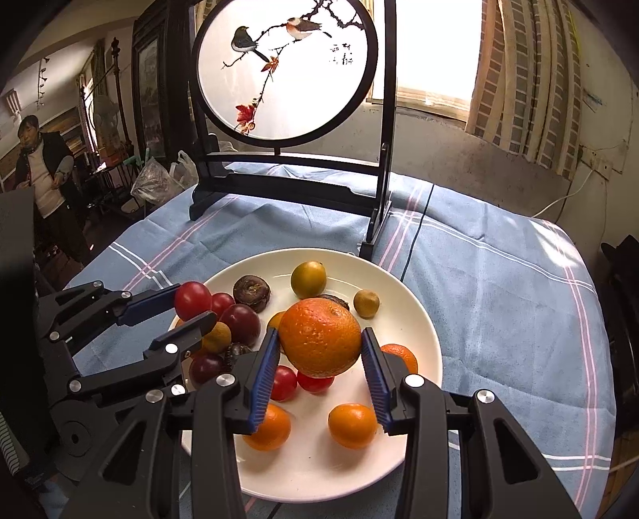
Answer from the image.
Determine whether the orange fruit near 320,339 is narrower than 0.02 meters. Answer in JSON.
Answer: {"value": false}
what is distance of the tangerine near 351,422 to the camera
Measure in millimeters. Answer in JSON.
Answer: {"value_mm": 149}
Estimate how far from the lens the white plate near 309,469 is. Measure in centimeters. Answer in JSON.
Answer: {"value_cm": 14.4}
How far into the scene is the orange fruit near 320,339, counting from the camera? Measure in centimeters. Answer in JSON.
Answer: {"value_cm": 10.9}
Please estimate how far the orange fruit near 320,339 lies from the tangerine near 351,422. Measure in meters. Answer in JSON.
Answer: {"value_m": 0.087}
